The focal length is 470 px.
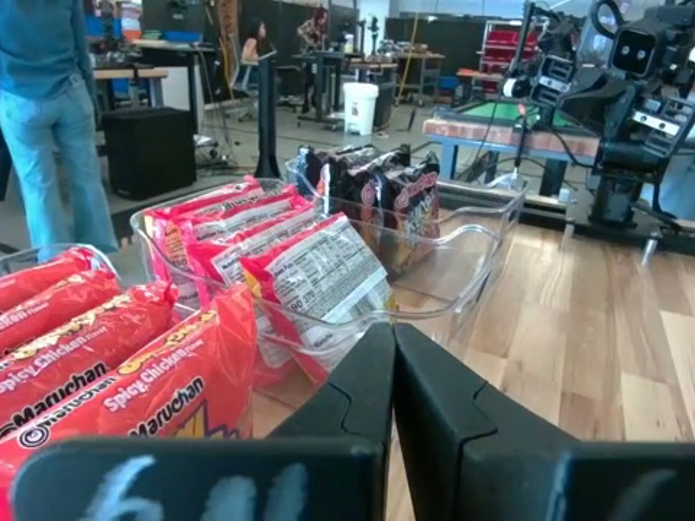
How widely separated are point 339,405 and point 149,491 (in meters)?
0.033

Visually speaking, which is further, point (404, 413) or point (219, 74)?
point (219, 74)

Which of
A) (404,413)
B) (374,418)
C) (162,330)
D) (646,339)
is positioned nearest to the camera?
(374,418)

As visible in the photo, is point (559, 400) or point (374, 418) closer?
point (374, 418)

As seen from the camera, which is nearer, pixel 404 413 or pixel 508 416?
pixel 508 416

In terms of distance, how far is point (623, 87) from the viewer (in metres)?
0.492

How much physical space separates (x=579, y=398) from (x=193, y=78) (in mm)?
4759

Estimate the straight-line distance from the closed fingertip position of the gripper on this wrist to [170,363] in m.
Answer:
0.067

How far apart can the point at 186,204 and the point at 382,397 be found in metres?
0.348

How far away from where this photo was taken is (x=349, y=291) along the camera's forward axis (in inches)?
14.63

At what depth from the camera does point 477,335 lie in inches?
17.10

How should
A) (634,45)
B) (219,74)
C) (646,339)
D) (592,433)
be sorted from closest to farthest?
(592,433), (646,339), (634,45), (219,74)

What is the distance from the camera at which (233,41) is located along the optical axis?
15.979ft

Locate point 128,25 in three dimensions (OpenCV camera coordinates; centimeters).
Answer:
(-187.8, -201.6, 402.4)

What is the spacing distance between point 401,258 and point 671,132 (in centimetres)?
30.5

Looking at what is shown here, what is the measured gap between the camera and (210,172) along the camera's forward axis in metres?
3.965

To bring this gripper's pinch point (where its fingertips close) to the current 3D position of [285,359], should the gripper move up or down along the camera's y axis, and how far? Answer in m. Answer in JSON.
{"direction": "down", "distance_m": 0.053}

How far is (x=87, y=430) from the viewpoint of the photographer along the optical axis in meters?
0.115

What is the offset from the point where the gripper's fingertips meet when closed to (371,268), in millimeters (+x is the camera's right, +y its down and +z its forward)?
(9, -13, 296)

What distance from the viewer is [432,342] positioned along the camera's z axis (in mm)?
93

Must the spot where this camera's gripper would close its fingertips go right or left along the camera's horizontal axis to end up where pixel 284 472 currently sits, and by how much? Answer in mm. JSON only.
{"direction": "left", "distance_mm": 16}

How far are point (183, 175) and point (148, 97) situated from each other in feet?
3.078

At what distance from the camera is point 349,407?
0.215 ft

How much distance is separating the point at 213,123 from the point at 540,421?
5435 millimetres

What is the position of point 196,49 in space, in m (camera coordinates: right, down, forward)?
(-1.413, -1.970, 4.398)

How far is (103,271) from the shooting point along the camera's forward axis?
263 millimetres

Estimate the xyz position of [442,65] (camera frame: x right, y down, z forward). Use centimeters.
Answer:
(101.1, -207.2, 497.7)
